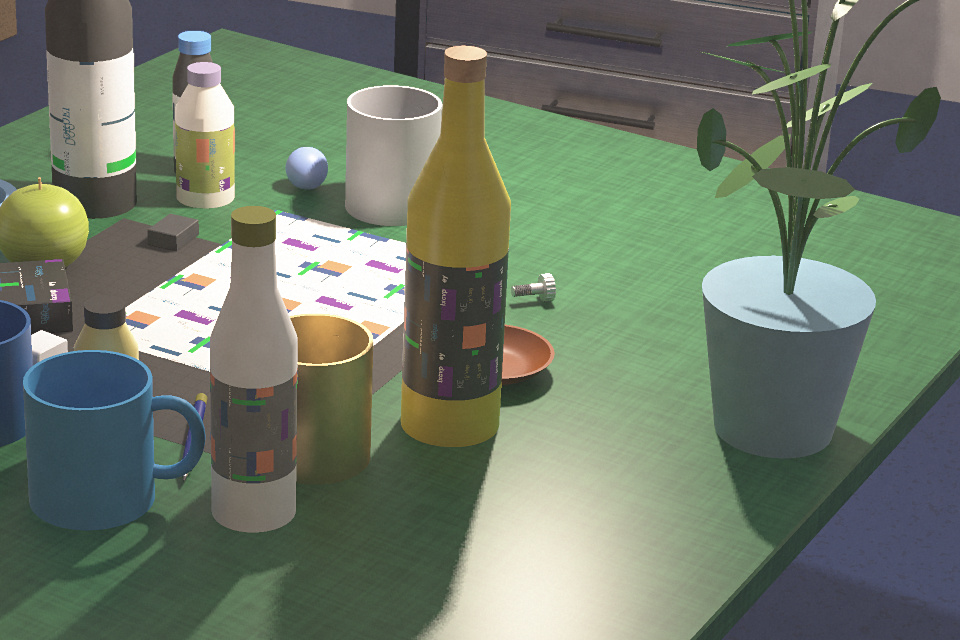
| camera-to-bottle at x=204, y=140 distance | 2.08 m. |
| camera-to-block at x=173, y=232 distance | 2.02 m. |
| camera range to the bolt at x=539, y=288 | 1.96 m. |
